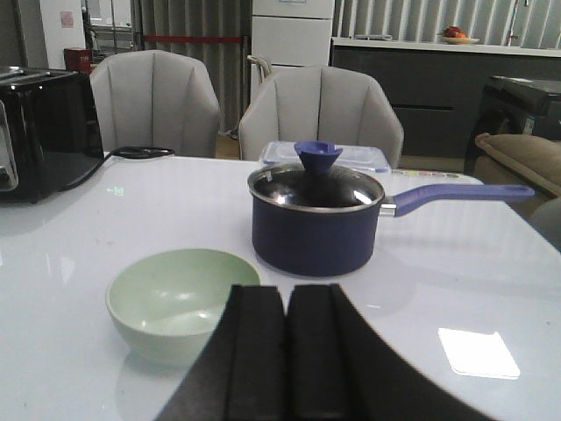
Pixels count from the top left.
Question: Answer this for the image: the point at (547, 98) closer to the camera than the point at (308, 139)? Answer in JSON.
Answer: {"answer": false}

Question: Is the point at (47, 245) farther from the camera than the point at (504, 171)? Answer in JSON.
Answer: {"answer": false}

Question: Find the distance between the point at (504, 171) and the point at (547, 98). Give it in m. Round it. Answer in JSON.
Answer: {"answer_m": 0.39}

